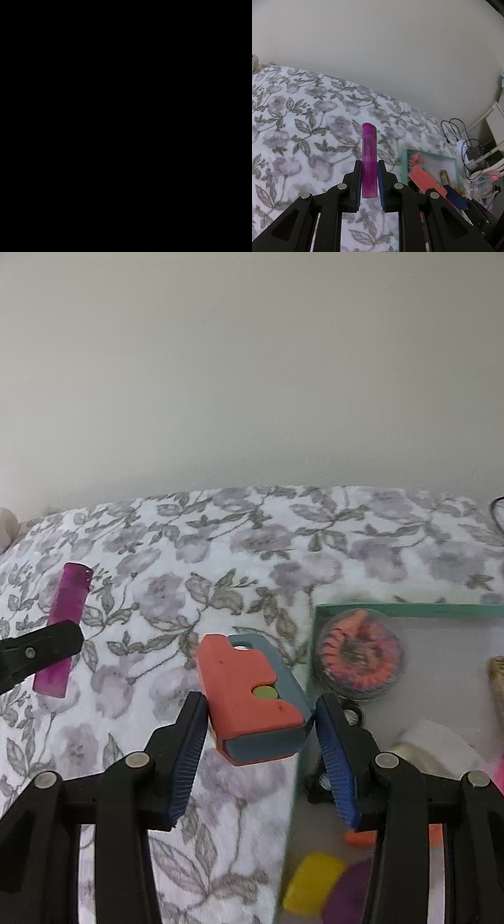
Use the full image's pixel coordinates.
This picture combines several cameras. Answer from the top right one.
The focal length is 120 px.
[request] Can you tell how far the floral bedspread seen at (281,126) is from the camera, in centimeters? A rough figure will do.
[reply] The floral bedspread seen at (281,126) sits about 23 centimeters away.
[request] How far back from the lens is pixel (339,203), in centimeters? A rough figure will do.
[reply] The camera is 6 centimeters from pixel (339,203).
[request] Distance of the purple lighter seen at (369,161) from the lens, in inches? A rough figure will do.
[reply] 5 inches or so.
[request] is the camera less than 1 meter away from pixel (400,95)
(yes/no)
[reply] Yes.
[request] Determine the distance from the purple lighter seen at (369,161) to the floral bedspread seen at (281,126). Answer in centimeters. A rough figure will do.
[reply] My estimate is 26 centimeters.
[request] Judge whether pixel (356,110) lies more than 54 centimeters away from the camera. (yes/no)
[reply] No.
